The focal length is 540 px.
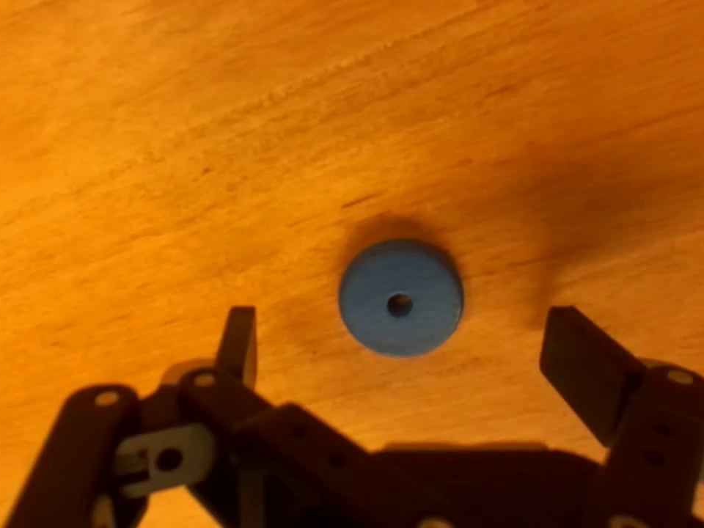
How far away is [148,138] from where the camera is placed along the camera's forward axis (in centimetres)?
16.1

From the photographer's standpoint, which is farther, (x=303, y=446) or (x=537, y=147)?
(x=537, y=147)

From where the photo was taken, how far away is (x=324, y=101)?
15.2 cm

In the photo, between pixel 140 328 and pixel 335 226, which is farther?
pixel 140 328

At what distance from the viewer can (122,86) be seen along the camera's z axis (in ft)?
0.510

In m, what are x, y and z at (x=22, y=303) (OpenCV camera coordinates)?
(-0.121, 0.014, 0.188)

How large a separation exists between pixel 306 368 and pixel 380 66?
0.101m

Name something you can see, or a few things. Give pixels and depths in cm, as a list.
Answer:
- table (56, 184): 16.9 cm
- blue disc (399, 334): 16.9 cm

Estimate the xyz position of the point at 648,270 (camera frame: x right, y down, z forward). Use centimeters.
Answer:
(8.4, 0.2, 16.2)

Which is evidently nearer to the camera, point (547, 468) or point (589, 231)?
point (547, 468)

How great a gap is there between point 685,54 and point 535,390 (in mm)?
103

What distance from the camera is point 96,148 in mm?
163

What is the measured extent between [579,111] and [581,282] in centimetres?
5.0

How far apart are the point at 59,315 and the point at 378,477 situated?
15.6 centimetres

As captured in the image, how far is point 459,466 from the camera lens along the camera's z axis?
9.3cm

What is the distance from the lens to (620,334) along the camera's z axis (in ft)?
0.560

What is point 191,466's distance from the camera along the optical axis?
111mm

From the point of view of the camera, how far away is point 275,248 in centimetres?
17.1
